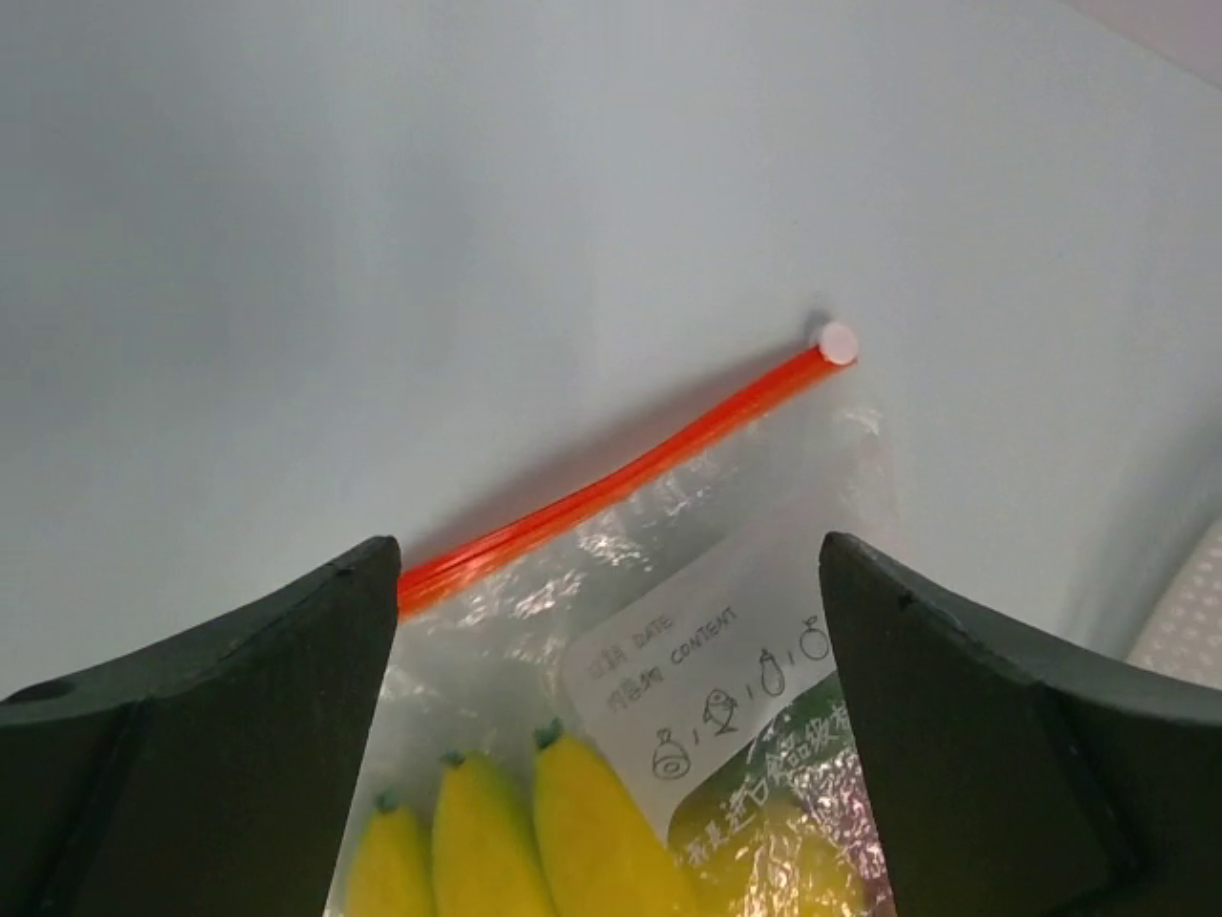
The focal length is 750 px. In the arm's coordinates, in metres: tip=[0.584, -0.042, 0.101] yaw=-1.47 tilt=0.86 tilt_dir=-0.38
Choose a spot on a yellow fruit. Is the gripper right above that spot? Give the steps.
Yellow fruit: at (485, 854)
Going straight down, the gripper lands at: (479, 490)
Error right in the picture ~ -0.012 m
Error up in the picture ~ -0.097 m
Picture right, in the arm's axes = (cos(yaw), sin(yaw)) = (cos(-1.47), sin(-1.47)) = (0.101, -0.995)
Picture up, in the arm's axes = (-sin(yaw), cos(yaw)) = (0.995, 0.101)
Move = error right * picture right + error up * picture up = -0.012 * (0.101, -0.995) + (-0.097) * (0.995, 0.101) = (-0.098, 0.002) m
Target = tip + move = (0.584, -0.042) + (-0.098, 0.002) = (0.486, -0.040) m
Distance to move = sqrt((-0.098)**2 + 0.002**2) = 0.098 m
Lined up (within 0.02 m)? 0.098 >= 0.02, so no
